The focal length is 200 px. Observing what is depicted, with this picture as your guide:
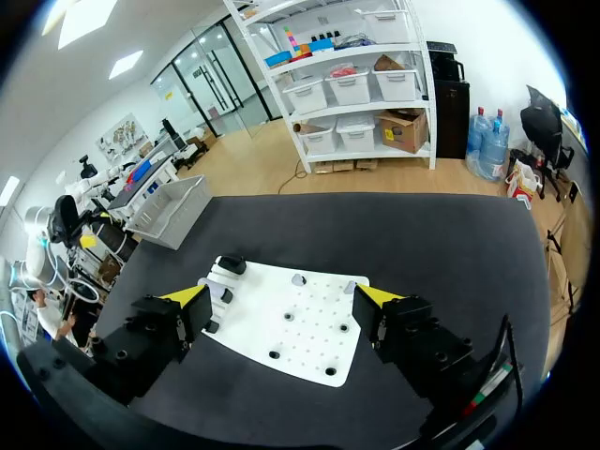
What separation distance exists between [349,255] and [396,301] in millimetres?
233

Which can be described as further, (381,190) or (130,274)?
(381,190)

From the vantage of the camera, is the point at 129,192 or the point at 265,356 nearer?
the point at 265,356

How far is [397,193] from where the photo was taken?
0.337 metres

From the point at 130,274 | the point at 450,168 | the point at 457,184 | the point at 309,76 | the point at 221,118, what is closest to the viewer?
the point at 130,274

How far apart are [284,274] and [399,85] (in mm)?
1327

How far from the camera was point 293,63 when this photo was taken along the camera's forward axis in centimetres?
107.8

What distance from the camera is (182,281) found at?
1.311 ft

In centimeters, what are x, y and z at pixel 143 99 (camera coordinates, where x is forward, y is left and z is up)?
(323.8, 355.4, 293.2)

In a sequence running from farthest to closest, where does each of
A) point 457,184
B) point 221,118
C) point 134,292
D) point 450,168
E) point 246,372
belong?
point 221,118 → point 450,168 → point 457,184 → point 134,292 → point 246,372

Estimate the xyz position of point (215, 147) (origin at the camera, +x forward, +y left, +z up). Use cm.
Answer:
(372.4, 150.9, 146.9)

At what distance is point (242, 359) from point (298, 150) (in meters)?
1.673

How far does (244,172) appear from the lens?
2394 mm

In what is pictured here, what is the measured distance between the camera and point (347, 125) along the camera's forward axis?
4.610ft

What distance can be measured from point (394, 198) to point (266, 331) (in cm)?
31.7

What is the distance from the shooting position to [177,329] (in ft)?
0.217

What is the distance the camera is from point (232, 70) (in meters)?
2.779

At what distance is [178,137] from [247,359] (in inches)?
172.67

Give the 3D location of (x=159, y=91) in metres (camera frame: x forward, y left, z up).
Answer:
(3.444, 3.245, 3.223)

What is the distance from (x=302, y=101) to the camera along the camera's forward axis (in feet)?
4.168

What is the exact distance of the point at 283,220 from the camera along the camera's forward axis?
40.8 cm

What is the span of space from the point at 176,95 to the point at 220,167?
2.807 meters

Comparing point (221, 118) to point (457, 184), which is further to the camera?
point (221, 118)
